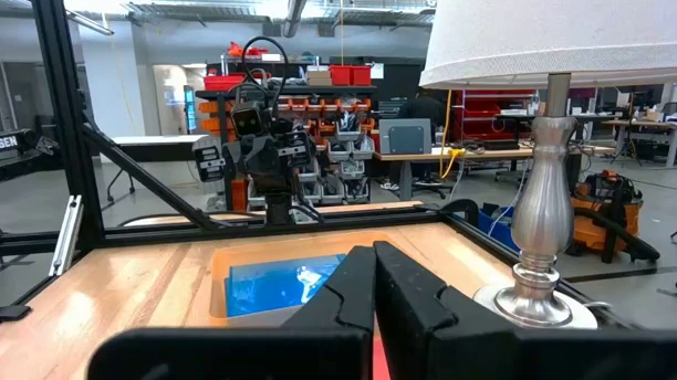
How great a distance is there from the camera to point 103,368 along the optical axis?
37 millimetres

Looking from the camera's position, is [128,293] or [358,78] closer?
[128,293]

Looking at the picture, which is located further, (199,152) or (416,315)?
(199,152)

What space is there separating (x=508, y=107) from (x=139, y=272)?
472.5 centimetres

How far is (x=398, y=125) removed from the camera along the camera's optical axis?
2300 millimetres

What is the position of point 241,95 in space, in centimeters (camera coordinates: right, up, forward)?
(-16.9, 16.5, 63.2)

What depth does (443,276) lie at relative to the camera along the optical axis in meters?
0.544

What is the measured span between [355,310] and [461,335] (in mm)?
19

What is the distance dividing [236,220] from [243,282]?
1.146ft

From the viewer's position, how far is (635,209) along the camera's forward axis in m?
2.413

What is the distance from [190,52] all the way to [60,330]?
5168 millimetres

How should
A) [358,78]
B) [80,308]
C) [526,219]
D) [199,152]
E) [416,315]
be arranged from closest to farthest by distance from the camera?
[416,315]
[526,219]
[80,308]
[199,152]
[358,78]

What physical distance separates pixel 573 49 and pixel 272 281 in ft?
1.246

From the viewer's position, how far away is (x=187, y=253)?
2.155 feet

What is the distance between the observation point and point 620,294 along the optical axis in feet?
6.575

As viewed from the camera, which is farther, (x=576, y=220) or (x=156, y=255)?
(x=576, y=220)

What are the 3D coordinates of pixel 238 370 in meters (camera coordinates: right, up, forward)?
(-0.010, -0.019, 0.037)

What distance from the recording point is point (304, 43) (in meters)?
4.917

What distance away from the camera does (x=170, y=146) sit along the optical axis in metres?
3.978

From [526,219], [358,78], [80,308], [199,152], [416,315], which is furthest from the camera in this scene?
[358,78]

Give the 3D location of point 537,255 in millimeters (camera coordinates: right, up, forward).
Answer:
(206, -68, 374)

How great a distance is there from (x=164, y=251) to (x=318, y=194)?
5.507ft

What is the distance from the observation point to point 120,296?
0.510 metres
